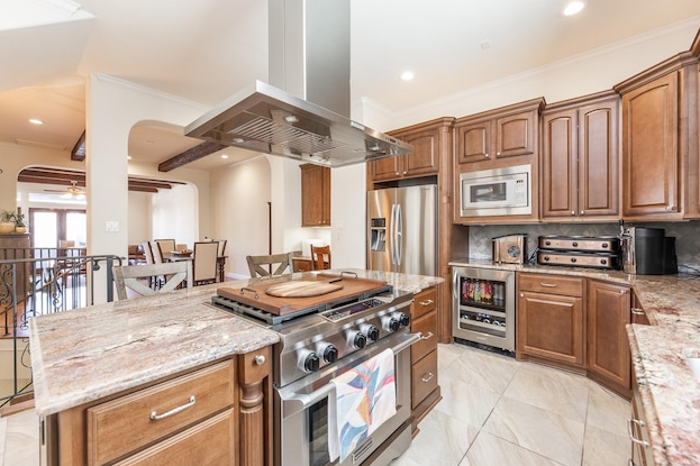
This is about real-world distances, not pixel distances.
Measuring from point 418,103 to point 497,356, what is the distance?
10.1 feet

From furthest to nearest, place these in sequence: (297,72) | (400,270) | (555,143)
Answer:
1. (400,270)
2. (555,143)
3. (297,72)

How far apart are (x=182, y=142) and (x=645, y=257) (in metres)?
6.50

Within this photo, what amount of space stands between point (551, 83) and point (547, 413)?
3024mm

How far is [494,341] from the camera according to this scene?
9.74ft

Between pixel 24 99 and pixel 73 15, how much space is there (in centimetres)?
253

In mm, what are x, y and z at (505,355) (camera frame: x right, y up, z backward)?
(1499, -1187, -2980)

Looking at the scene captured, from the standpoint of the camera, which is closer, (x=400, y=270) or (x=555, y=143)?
(x=555, y=143)

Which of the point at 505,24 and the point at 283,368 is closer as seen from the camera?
the point at 283,368

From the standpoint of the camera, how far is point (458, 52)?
284 cm

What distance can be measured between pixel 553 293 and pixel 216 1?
351 cm

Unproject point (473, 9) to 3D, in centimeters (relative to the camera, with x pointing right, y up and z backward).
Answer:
(92, 166, -227)

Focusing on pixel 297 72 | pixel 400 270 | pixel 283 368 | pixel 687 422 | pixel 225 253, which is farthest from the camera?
pixel 225 253

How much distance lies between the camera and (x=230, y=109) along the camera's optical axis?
1.28 metres

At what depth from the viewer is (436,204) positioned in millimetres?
3291

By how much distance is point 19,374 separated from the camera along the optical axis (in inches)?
148

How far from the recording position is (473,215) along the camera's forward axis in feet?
10.5

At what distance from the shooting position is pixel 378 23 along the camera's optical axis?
2437 mm

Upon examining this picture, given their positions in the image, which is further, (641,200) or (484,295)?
(484,295)

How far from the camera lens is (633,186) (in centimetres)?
237

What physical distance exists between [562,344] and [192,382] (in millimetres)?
2880

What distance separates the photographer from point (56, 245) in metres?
10.9

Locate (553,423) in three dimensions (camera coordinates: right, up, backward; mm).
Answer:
(1297, -1221, -1971)
